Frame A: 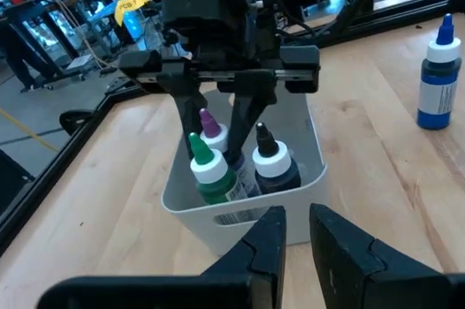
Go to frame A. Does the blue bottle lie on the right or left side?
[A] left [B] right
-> [B] right
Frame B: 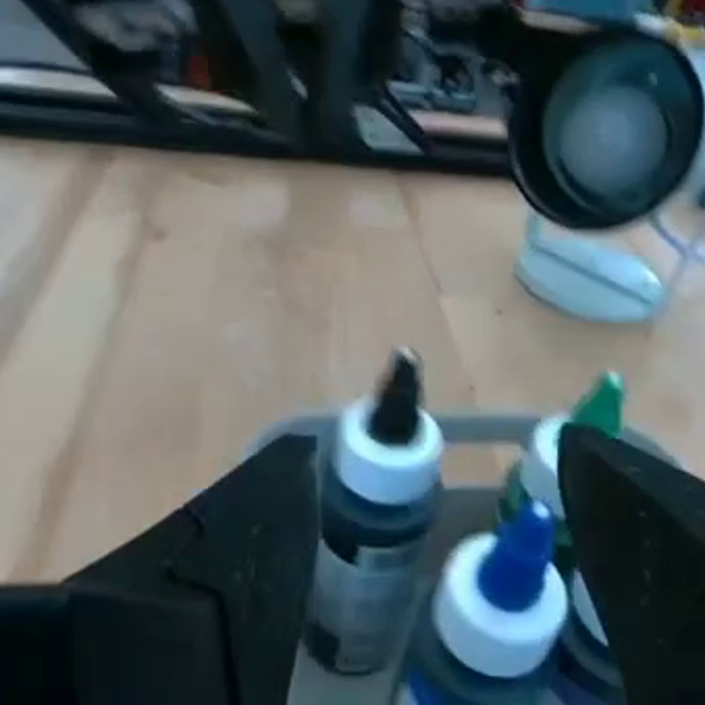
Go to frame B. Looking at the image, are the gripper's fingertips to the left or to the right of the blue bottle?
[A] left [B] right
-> [A] left
